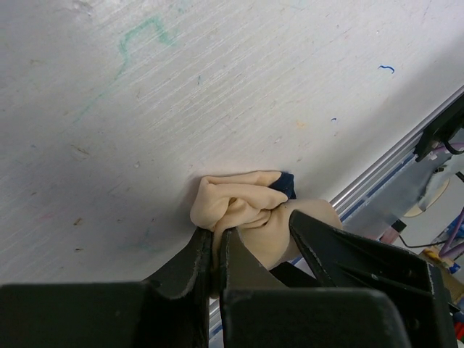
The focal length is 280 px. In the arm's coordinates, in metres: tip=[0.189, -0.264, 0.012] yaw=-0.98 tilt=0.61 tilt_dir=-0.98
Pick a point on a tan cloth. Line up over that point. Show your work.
Tan cloth: at (241, 202)
Where the gripper would land: (215, 216)
Offset right in the image ≈ 0.008 m
Offset up in the image ≈ 0.019 m
Image right, in the arm's axes = (cos(yaw), sin(yaw)) = (cos(-0.98), sin(-0.98)) = (0.557, -0.830)
Image up, in the arm's axes = (-sin(yaw), cos(yaw)) = (0.830, 0.557)
Move = offset right * image right + offset up * image up = 0.008 * (0.557, -0.830) + 0.019 * (0.830, 0.557) = (0.020, 0.004) m
Target = tip + move = (0.189, -0.264) + (0.020, 0.004) = (0.209, -0.260) m
Length of the move = sqrt(0.020^2 + 0.004^2) = 0.02040 m
Lined up already (within 0.02 m)? 0.02040 >= 0.02, so no
